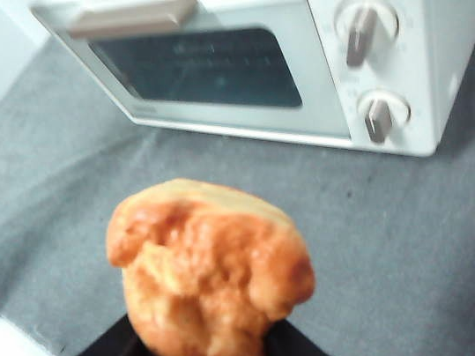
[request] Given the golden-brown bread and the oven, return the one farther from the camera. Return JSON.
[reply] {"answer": "oven"}
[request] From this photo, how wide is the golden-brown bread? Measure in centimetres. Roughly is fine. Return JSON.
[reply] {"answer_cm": 4}
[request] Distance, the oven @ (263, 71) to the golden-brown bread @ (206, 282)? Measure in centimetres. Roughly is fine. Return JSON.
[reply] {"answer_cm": 28}
